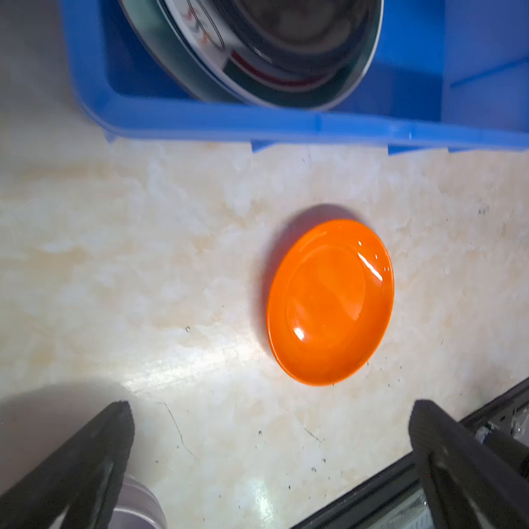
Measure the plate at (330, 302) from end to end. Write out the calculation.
Physical size ≈ 15.3 cm
Endpoints: (309, 384), (351, 220)
Size in pixels = √((351 − 309)² + (384 − 220)²) = 169 px
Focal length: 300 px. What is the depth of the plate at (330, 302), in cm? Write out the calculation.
Distance from the camera = focal length × physical size / size in pixels = 300 × 15.3 / 169 = 27.2 cm
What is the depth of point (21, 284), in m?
0.185
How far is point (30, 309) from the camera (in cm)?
18.8
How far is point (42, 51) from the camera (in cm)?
17.5
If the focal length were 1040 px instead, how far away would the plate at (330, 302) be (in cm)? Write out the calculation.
Distance from the camera = focal length × physical size / size in pixels = 1040 × 15.3 / 169 = 94.2 cm
